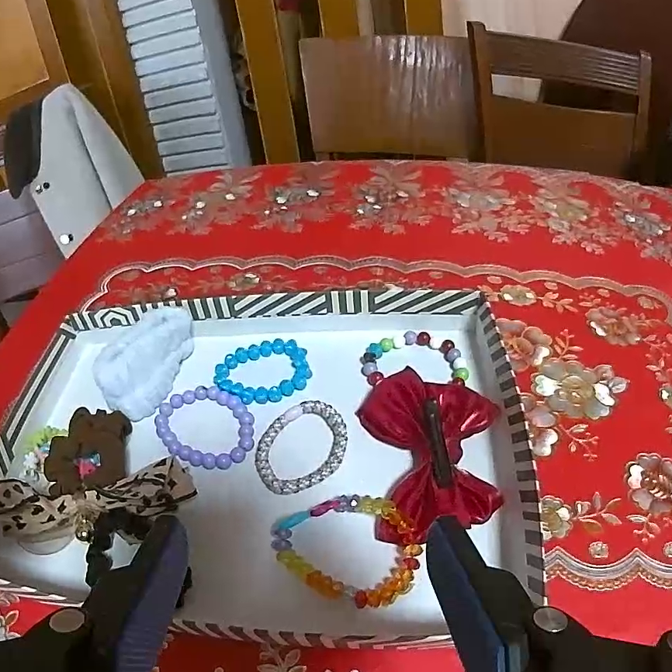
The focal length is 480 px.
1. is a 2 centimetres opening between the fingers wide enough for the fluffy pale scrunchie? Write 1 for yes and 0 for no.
0
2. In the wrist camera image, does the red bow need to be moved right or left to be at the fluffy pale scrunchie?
left
